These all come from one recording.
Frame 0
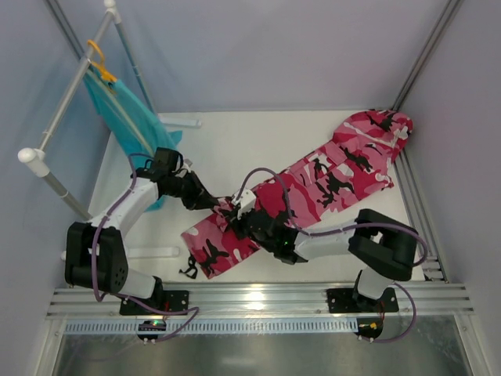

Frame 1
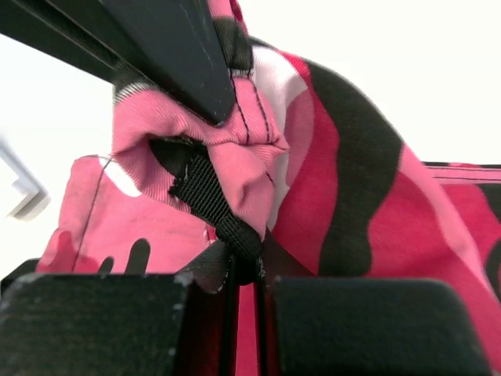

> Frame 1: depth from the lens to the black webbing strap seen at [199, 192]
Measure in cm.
Approx. 9.8 centimetres
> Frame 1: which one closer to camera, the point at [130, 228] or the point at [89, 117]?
The point at [130, 228]
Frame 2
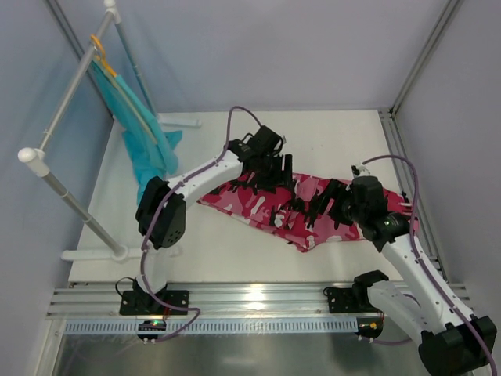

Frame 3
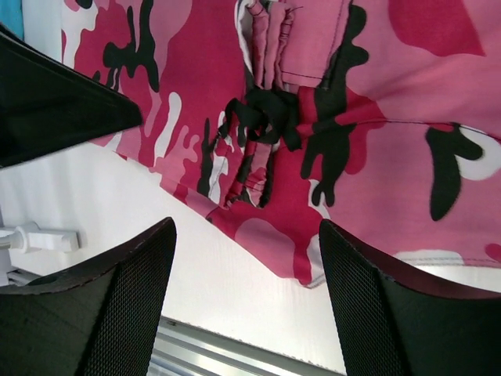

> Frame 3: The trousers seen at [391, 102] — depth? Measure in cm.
Approx. 20.3 centimetres
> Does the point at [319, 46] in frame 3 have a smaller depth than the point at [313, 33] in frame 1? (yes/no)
Yes
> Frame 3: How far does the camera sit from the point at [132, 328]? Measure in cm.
Approx. 9.5 centimetres
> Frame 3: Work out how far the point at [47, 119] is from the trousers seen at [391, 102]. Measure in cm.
Approx. 20.4 centimetres
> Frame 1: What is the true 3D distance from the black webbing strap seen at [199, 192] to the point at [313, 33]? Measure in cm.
Approx. 22.6 centimetres
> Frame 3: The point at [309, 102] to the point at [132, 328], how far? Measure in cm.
Approx. 19.7 centimetres
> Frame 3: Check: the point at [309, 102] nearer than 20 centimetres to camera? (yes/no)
No
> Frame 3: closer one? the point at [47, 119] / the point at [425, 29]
The point at [47, 119]
